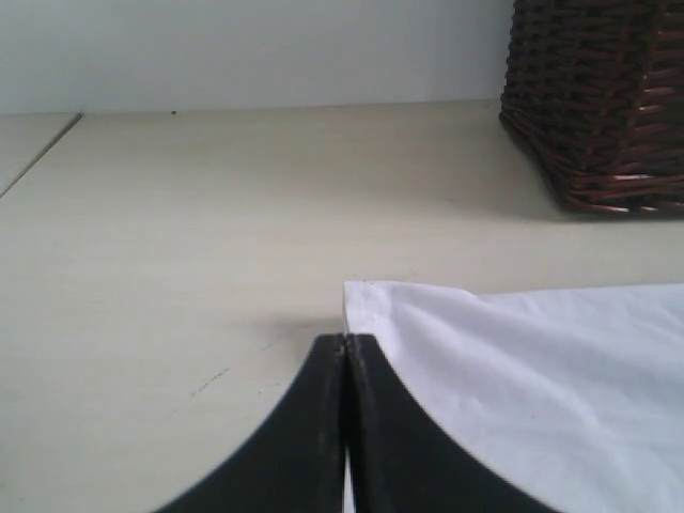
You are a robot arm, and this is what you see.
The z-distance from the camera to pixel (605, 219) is 43.6 cm.
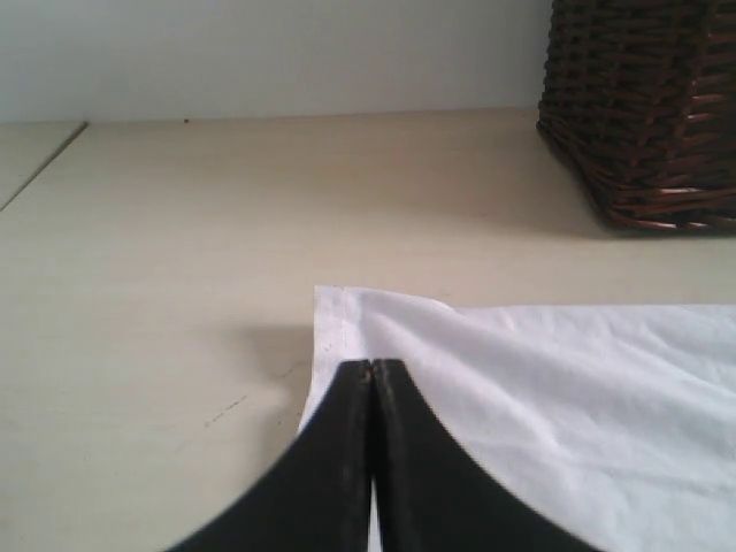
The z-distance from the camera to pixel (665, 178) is 41.2 cm.
